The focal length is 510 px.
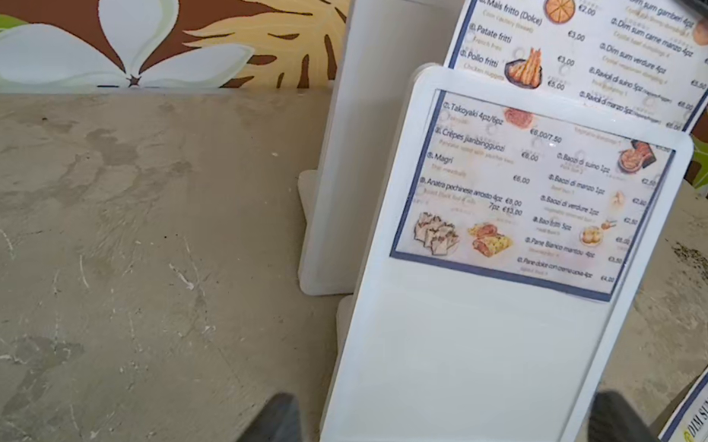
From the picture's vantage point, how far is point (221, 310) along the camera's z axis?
0.379m

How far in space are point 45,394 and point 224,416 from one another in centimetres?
9.1

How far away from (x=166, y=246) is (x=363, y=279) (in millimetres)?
188

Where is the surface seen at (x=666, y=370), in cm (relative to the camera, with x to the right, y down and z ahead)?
(27.2, 12.3, 42.6)

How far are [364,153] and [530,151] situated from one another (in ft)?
0.420

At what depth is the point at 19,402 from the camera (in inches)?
12.51

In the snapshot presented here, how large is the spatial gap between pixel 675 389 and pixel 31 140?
0.553m

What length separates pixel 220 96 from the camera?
1.797 ft

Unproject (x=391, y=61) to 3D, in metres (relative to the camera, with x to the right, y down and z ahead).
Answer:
(0.024, -0.095, 0.315)

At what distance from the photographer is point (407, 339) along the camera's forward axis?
0.294 meters

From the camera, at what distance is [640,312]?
47.0cm

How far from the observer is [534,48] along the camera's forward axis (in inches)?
9.07

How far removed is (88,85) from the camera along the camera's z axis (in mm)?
540

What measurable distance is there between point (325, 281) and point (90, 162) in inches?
8.17

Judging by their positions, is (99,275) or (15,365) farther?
(99,275)

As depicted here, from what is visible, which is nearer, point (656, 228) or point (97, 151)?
point (656, 228)

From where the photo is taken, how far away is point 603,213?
10.59 inches

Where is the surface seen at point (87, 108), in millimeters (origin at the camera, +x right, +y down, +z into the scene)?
(-224, -96, 485)

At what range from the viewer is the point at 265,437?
9.0cm

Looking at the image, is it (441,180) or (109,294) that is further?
(109,294)

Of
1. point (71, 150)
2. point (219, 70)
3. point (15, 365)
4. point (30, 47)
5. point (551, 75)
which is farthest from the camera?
point (219, 70)

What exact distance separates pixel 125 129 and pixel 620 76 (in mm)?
407

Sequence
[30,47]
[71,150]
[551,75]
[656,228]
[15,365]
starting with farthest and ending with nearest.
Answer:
[30,47]
[71,150]
[15,365]
[656,228]
[551,75]
